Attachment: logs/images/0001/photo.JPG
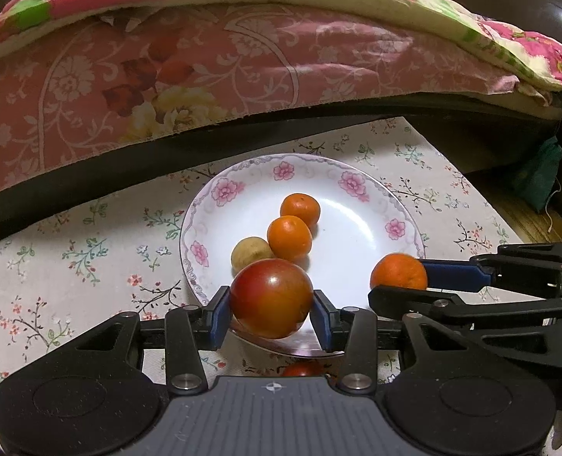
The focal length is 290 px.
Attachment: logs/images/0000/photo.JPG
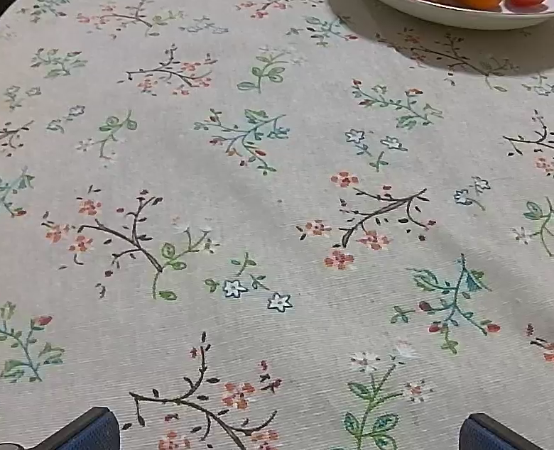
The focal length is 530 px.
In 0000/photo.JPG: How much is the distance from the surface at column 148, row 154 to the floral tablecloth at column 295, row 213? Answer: 8.3 cm
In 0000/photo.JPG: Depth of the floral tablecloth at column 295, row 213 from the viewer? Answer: 22.8 cm
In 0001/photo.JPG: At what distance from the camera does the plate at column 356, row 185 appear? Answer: 25.8 cm
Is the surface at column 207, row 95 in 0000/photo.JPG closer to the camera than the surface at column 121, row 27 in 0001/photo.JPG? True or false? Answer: false
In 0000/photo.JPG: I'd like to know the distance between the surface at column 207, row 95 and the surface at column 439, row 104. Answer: 12.4 cm
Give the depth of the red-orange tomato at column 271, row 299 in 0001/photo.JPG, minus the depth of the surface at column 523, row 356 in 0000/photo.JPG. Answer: -5.4 cm
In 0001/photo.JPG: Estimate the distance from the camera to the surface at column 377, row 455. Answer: 3.8 cm
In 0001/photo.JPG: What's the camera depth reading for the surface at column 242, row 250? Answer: 19.7 cm
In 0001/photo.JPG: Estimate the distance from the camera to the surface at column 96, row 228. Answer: 22.5 cm
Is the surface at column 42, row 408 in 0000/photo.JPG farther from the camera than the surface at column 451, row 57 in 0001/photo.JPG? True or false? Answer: false
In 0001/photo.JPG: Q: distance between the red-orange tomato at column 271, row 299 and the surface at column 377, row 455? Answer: 9.3 cm
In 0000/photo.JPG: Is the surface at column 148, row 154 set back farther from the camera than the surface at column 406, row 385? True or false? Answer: true
